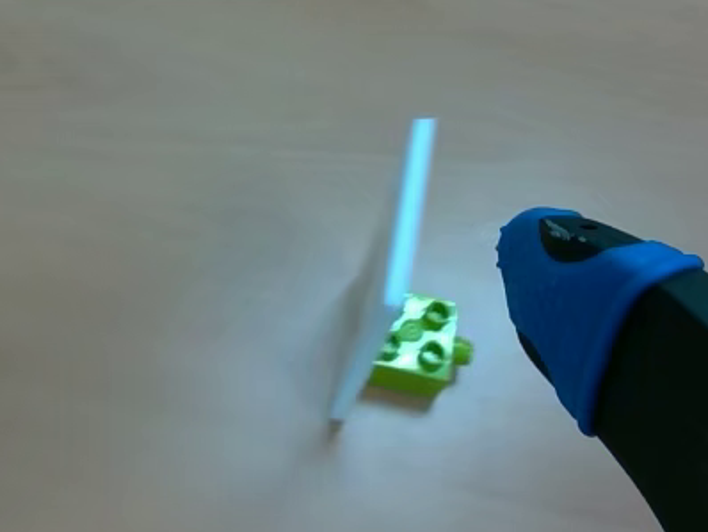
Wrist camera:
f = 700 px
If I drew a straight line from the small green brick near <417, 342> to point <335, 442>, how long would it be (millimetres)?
Somewhere around 47 millimetres.

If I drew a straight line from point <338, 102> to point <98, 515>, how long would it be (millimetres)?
Somewhere around 212 millimetres.

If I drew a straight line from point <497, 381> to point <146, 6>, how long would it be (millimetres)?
Somewhere around 259 millimetres.

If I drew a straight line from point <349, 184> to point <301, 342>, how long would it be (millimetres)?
Somewhere around 81 millimetres.

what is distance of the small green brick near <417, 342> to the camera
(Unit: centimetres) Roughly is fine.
About 26 centimetres.

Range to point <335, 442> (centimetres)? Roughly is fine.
Point <335, 442> sits about 26 centimetres away.

